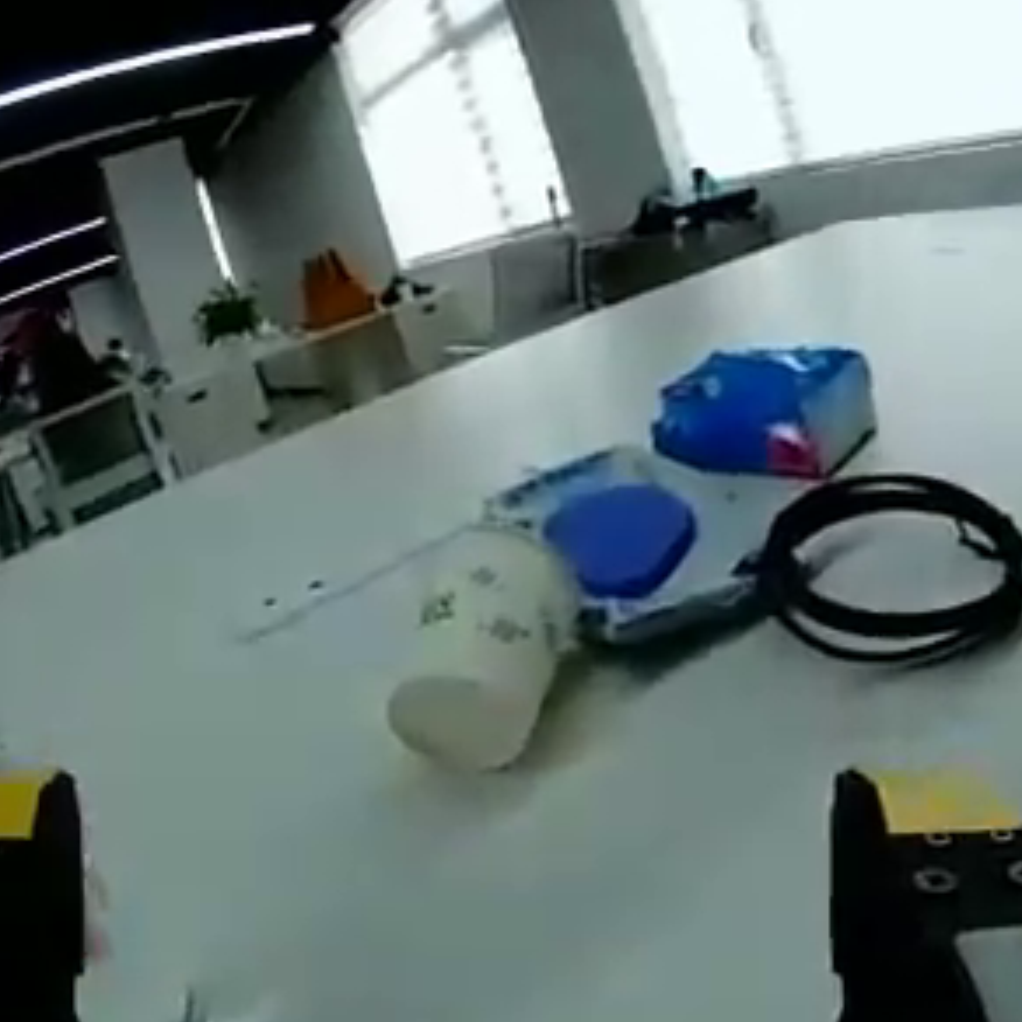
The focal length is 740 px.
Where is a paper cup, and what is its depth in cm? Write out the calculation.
Pixel: (498, 617)
Edge pixels: (419, 624), (554, 674)
Size in pixels = √((554 - 419)² + (674 - 624)²) = 144 px
True size ≈ 5.8 cm
Depth = focal length × true size / size in pixels = 740 × 5.8 / 144 = 29.8 cm
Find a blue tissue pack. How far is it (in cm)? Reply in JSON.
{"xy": [785, 411], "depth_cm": 44.9}
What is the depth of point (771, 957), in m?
0.154
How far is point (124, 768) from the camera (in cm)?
33.0
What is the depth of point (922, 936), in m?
0.061
